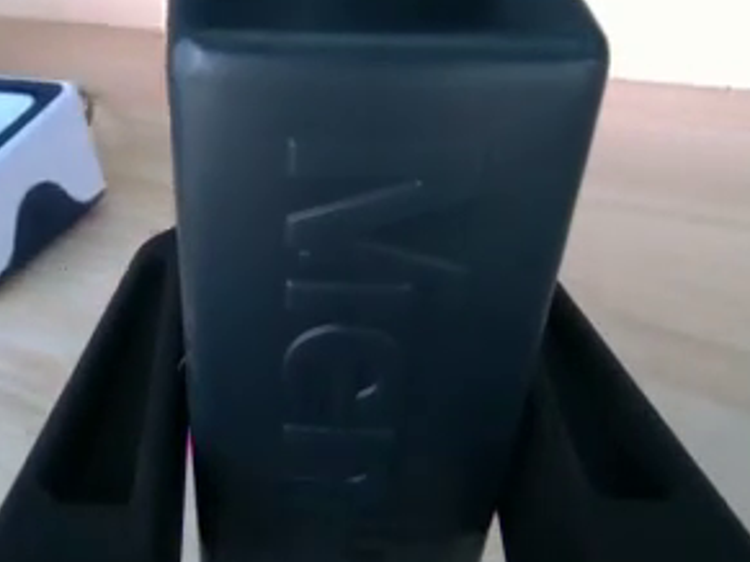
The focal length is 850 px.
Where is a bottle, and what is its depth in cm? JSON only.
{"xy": [390, 45], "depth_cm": 6.5}
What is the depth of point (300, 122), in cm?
6.7
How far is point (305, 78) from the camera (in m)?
0.065
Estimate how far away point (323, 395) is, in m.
0.085
